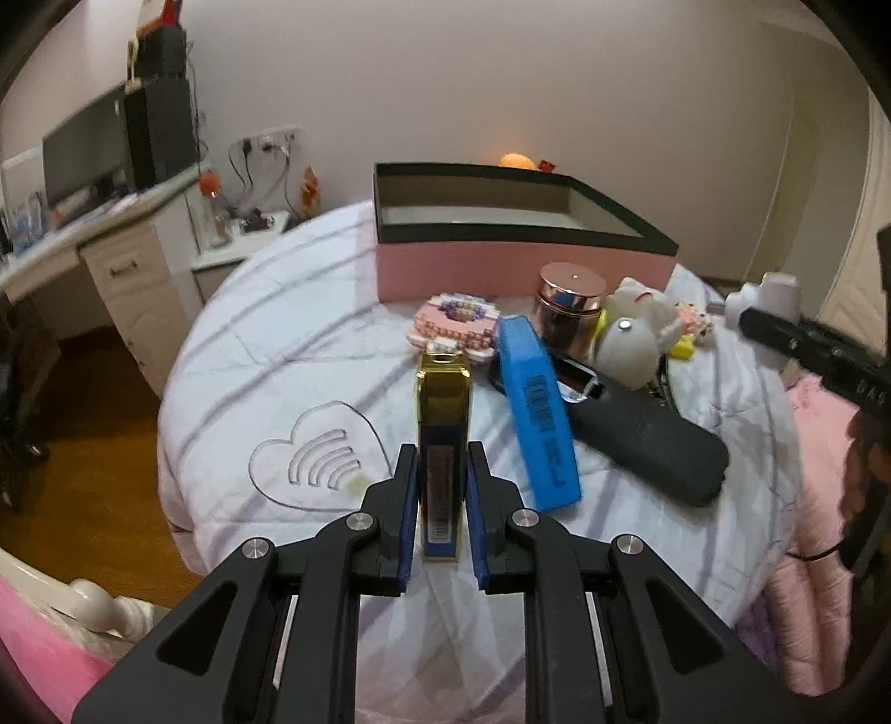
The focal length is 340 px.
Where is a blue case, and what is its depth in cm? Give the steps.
Location: (537, 412)
Endpoints: (512, 418), (564, 403)
Span in pixels = √((564 − 512)² + (418 − 403)²) = 54 px
Actual span ≈ 2.5 cm
Depth = focal length × actual span / span in pixels = 340 × 2.5 / 54 = 15.7 cm
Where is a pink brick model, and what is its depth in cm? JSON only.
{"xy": [454, 326], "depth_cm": 19.1}
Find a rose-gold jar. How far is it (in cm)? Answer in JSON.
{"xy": [567, 311], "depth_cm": 19.0}
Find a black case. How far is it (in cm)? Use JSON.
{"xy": [651, 439], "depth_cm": 14.2}
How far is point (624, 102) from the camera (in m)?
1.08
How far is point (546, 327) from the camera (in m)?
0.20
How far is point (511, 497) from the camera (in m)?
0.09
